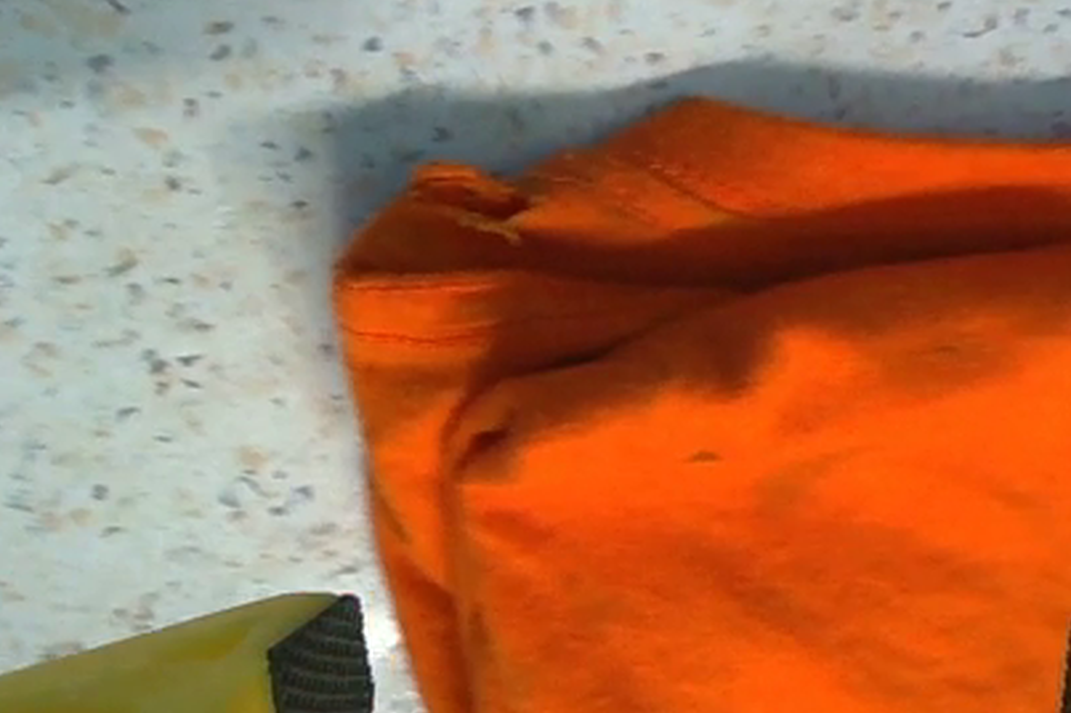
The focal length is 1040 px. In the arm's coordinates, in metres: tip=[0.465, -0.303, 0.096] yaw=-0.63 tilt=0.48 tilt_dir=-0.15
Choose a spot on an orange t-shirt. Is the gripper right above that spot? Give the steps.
Orange t-shirt: pixel (774, 424)
Where the gripper would land: (551, 438)
Error right in the picture ≈ 0.033 m
Error up in the picture ≈ -0.002 m
Picture right, in the arm's axes = (cos(yaw), sin(yaw)) = (cos(-0.63), sin(-0.63)) = (0.808, -0.589)
Picture up, in the arm's axes = (-sin(yaw), cos(yaw)) = (0.589, 0.808)
Move = error right * picture right + error up * picture up = 0.033 * (0.808, -0.589) + (-0.002) * (0.589, 0.808) = (0.025, -0.021) m
Goal = tip + move = (0.465, -0.303) + (0.025, -0.021) = (0.490, -0.324) m
Distance to move = sqrt(0.025^2 + (-0.021)^2) = 0.033 m
Lined up (within 0.02 m)? 0.033 >= 0.02, so no
